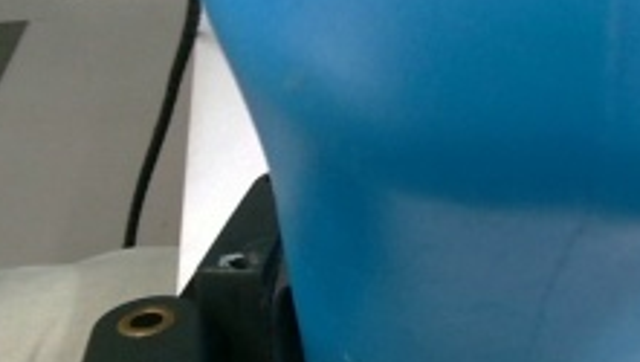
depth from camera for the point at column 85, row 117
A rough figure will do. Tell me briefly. The point at column 85, row 117 appears at a camera distance of 1.49 m.
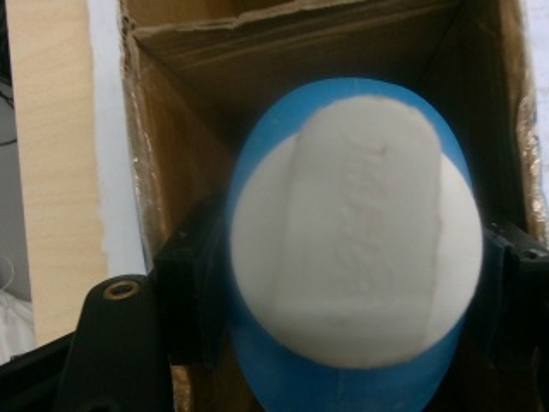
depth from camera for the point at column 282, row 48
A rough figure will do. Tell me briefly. The point at column 282, row 48 appears at a camera distance of 0.12 m.
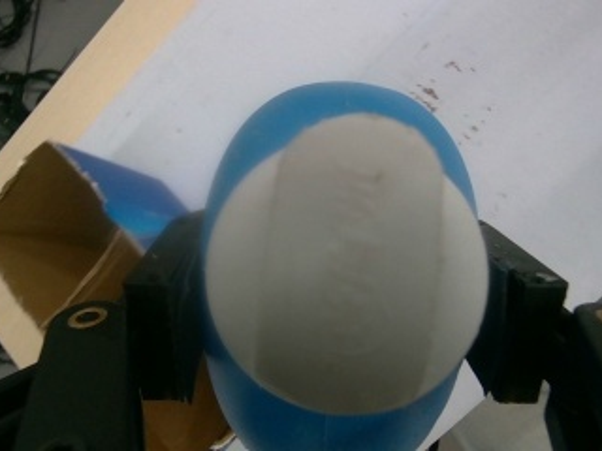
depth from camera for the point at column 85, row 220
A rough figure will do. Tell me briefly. The point at column 85, row 220 appears at a camera distance of 0.40 m.
